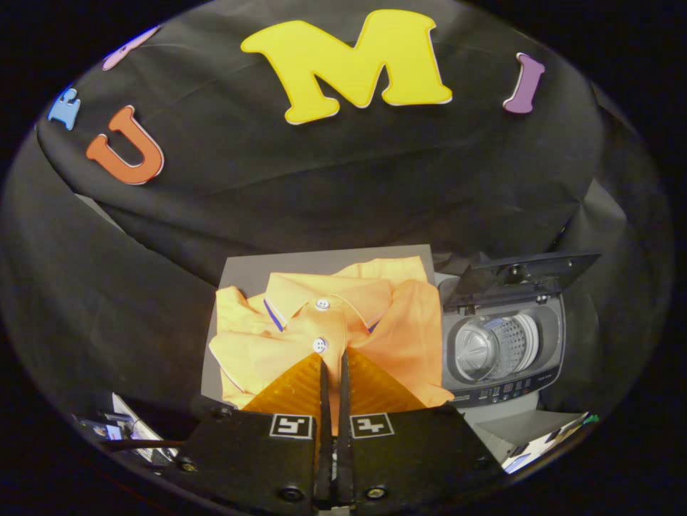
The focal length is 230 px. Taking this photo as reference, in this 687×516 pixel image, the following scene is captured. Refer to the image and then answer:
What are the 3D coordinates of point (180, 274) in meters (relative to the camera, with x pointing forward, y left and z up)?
(0.893, 0.771, -0.089)

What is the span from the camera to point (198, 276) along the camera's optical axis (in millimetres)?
1103

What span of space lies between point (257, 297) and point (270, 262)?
7.8 cm

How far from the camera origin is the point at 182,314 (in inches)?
33.65

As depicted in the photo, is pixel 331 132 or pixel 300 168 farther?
pixel 300 168

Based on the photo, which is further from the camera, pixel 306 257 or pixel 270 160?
pixel 270 160

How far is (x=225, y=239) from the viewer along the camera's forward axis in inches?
32.73

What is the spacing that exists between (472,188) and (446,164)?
162 millimetres

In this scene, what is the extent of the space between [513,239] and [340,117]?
0.949m

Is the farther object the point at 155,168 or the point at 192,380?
the point at 192,380

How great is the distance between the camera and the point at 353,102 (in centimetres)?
35.4

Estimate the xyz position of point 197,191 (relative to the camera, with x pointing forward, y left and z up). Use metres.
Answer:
(0.566, 0.436, 0.231)

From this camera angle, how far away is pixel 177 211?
633mm

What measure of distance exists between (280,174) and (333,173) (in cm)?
13.9

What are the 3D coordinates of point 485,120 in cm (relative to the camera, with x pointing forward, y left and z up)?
(37.5, -35.1, 38.7)

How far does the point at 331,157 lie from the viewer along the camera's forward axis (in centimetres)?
50.9

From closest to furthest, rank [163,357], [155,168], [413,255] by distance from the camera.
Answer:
1. [413,255]
2. [155,168]
3. [163,357]

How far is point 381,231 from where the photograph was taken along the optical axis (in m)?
0.841

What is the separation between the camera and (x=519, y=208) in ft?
2.246

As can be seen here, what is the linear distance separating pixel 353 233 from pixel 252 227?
0.369 m

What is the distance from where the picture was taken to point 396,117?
395 mm

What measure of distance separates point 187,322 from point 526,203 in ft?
5.171

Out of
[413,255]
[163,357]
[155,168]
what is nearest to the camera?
[413,255]
